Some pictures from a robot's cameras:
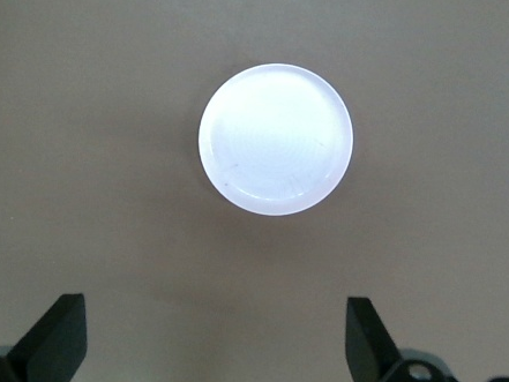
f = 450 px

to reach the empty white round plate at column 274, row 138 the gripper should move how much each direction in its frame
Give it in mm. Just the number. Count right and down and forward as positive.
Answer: (+46, -22, +390)
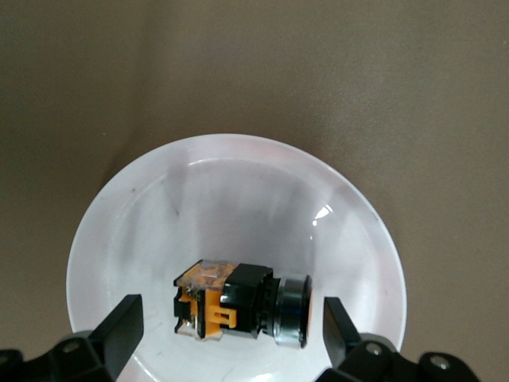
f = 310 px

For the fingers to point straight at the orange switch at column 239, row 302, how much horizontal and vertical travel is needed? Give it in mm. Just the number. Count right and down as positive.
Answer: (+2, -10)
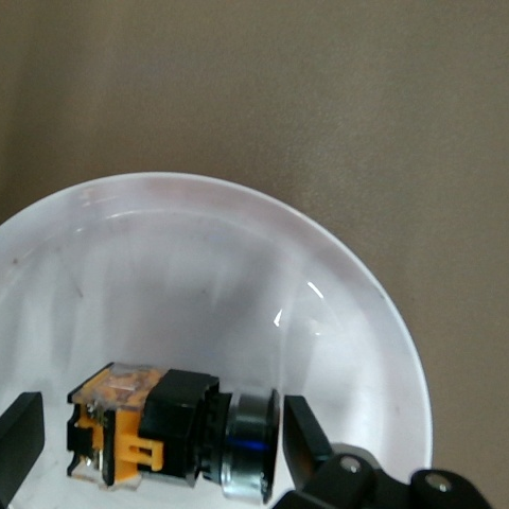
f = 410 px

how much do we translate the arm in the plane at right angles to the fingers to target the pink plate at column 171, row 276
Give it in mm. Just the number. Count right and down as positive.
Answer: (+2, -53)
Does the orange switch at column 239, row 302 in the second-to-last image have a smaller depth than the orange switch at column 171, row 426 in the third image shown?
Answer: No
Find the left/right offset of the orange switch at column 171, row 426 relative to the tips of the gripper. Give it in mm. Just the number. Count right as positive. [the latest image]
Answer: +3
